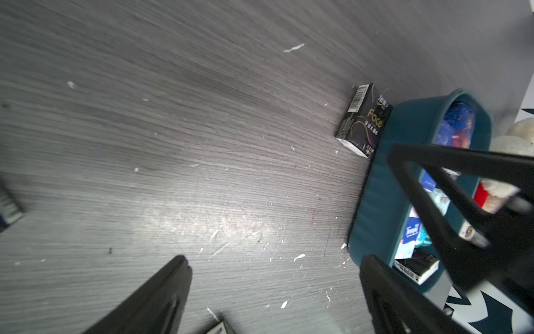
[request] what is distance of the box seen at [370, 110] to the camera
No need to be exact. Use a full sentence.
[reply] Looking through the camera, the box seen at [370, 110] is about 8 inches away.
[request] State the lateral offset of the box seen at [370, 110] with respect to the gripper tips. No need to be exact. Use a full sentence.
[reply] Seen from the wrist camera, the box seen at [370, 110] is offset from the fingertips by 4 inches right.
